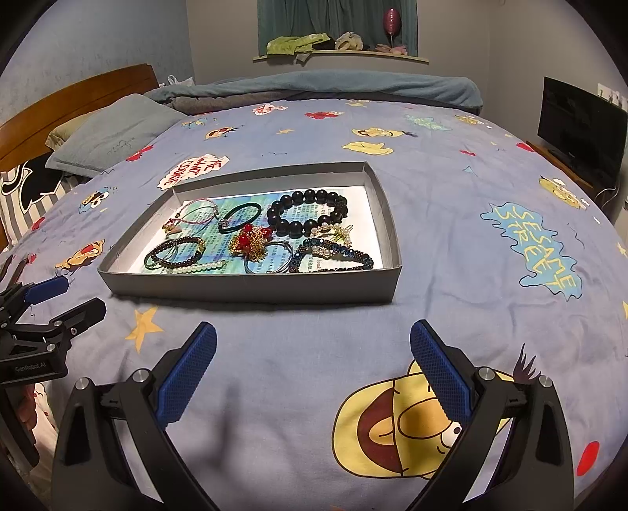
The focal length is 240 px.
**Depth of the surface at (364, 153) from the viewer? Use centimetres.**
Maybe 40.0 cm.

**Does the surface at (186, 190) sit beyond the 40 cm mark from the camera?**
nope

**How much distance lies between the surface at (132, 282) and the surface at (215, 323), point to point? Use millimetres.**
Around 97 mm, point to point.

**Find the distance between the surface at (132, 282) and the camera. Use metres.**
Approximately 0.182 m.

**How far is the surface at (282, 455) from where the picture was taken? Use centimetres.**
It's about 11.1 cm away.

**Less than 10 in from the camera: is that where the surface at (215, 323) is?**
yep

